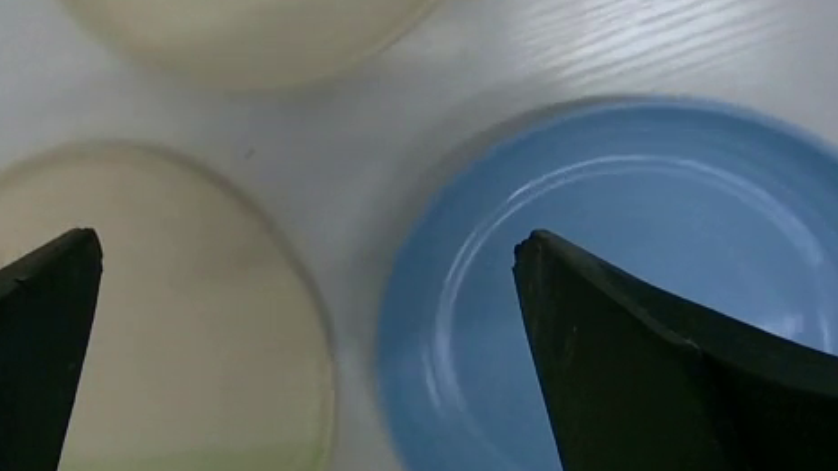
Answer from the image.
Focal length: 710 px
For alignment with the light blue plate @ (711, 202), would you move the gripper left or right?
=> right
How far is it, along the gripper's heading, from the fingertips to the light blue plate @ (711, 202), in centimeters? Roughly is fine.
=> approx. 7 cm
